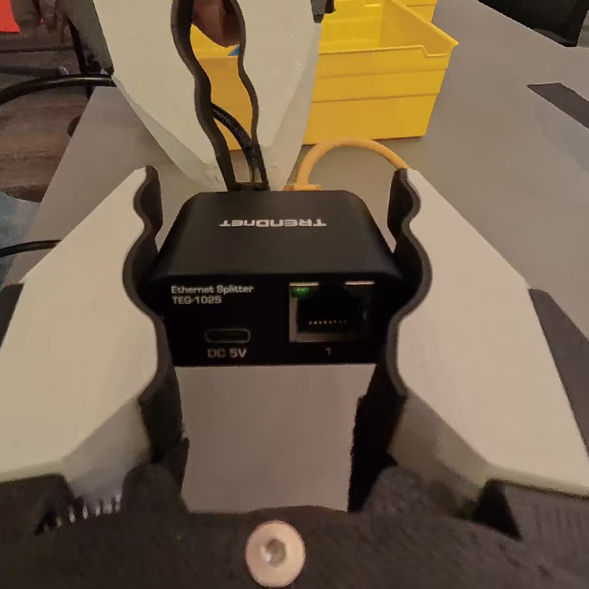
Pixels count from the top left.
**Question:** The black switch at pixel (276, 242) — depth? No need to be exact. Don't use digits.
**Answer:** ten centimetres

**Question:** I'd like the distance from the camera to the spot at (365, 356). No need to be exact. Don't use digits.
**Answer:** ten centimetres

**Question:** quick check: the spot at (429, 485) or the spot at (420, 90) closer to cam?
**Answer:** the spot at (429, 485)

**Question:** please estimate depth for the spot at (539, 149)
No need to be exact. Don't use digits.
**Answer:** fifty centimetres

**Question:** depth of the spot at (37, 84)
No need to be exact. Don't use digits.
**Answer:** nineteen centimetres

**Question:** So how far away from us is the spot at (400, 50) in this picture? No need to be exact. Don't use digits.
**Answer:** forty-three centimetres

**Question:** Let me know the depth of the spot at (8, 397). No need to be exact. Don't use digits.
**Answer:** seven centimetres

